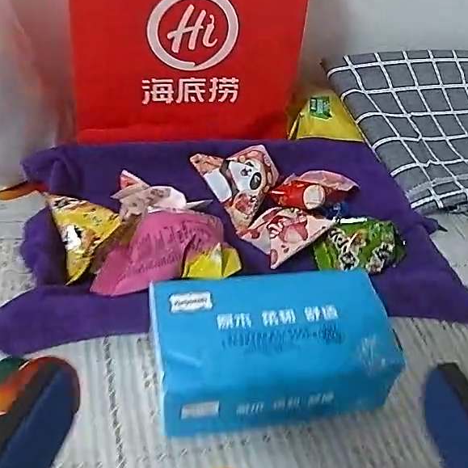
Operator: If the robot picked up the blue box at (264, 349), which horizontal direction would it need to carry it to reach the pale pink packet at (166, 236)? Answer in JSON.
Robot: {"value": "left"}
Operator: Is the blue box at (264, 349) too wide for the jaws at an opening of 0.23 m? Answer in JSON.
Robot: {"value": false}
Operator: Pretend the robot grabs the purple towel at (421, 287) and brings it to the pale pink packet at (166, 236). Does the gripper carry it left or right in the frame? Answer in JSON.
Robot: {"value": "left"}
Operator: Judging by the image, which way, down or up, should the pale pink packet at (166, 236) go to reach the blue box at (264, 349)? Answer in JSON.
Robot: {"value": "down"}
